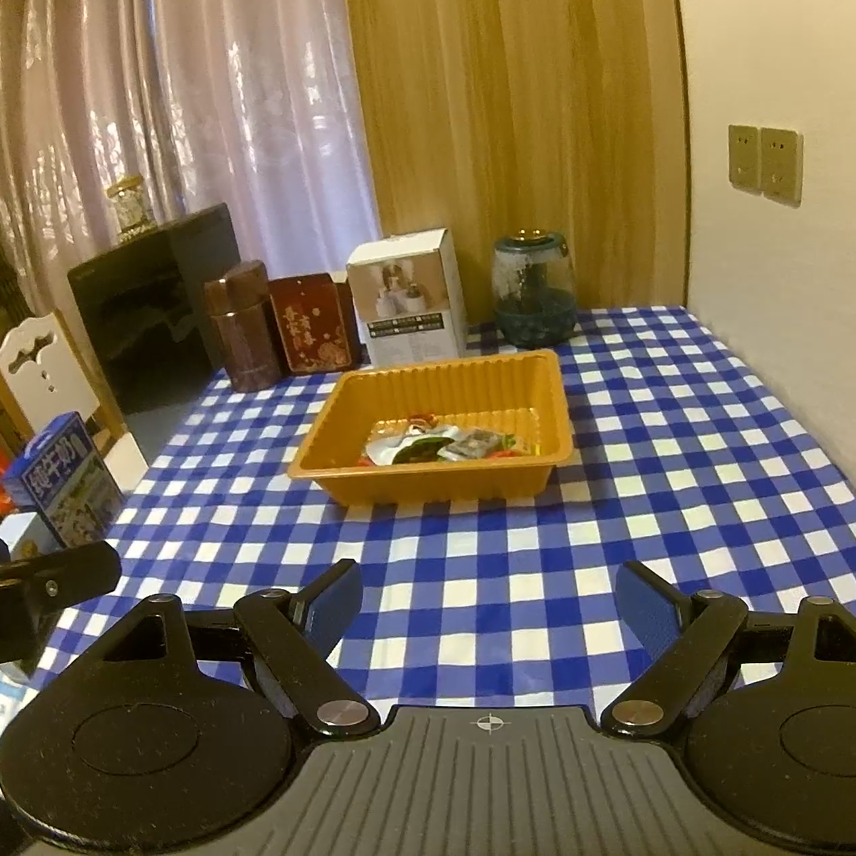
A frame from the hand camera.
Perspective aside, which is smaller, the brown canister or the orange plastic tray located at x=499, y=393?
Answer: The brown canister
Keeping the brown canister where it is, which way must the orange plastic tray located at x=499, y=393 be moved to reach it, right or left?
Answer: Left
